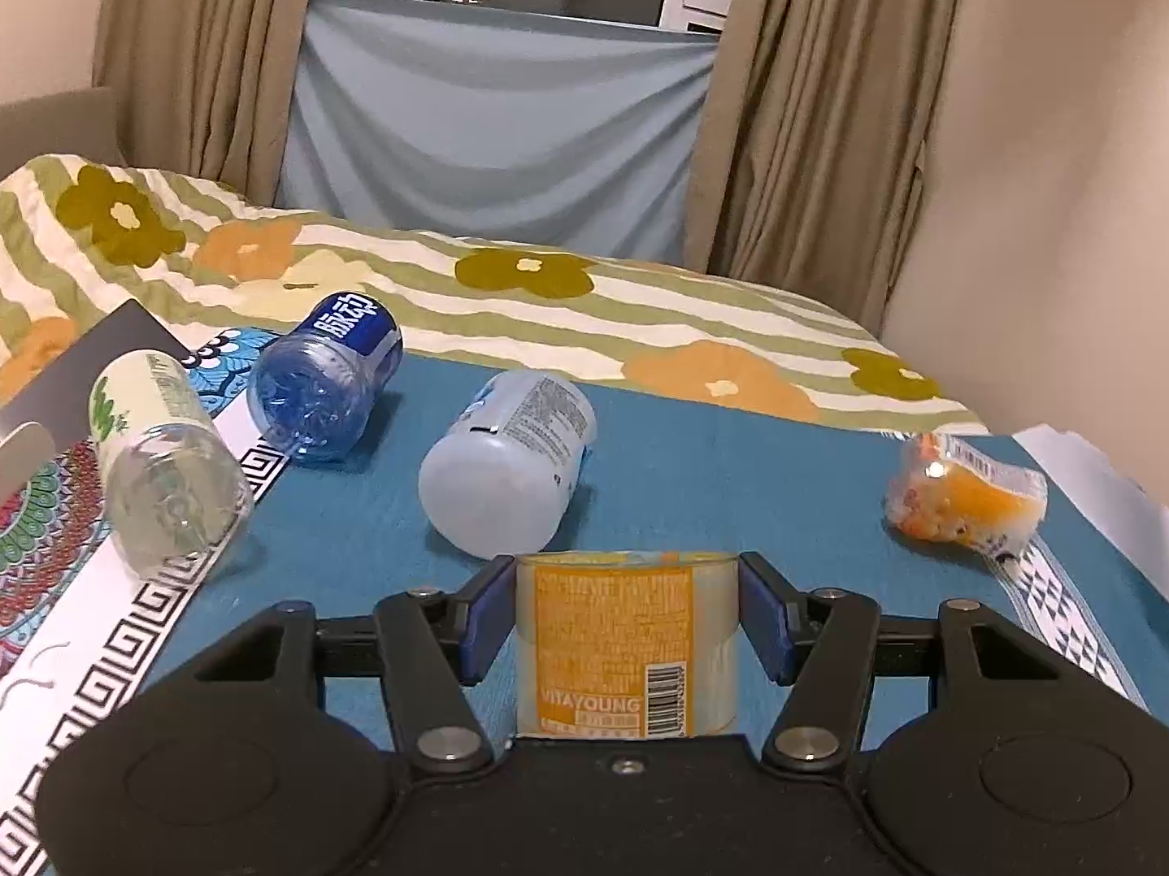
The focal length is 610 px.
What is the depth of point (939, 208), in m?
1.219
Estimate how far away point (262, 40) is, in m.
1.056
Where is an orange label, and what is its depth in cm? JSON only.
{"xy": [615, 635], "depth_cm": 11.9}
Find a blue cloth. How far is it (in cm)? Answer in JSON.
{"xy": [471, 121], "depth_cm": 137.0}
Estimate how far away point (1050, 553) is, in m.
0.325
